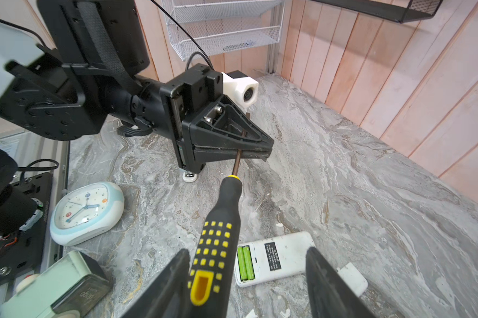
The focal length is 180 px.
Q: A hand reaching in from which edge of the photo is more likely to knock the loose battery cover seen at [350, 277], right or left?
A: right
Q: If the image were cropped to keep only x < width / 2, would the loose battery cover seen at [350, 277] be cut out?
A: yes
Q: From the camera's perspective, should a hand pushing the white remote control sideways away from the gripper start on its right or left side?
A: left
